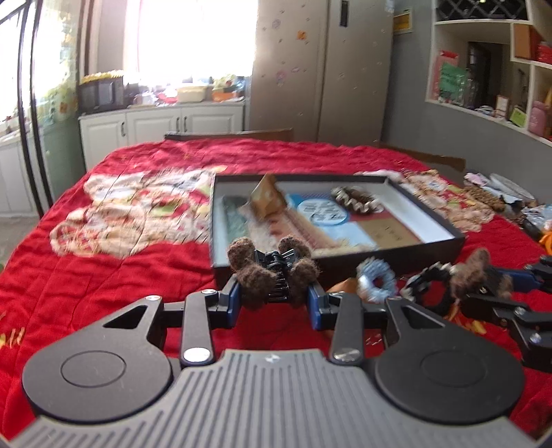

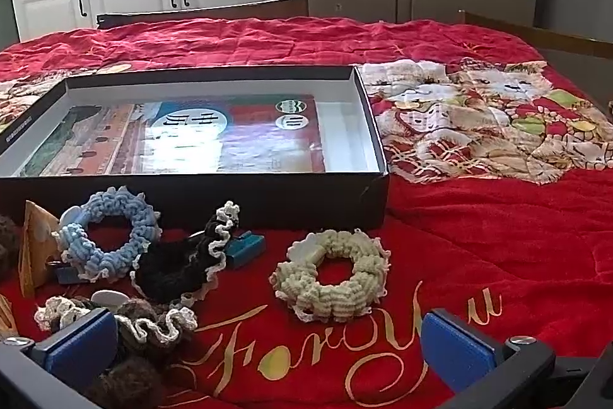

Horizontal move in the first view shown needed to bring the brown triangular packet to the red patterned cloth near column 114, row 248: left.
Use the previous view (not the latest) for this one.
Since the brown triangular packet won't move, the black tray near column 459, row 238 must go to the left in the image to meet it.
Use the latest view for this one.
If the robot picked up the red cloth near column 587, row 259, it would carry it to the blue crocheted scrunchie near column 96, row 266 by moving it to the left in the frame.
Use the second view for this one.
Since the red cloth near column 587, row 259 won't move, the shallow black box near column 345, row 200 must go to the right in the image to meet it.
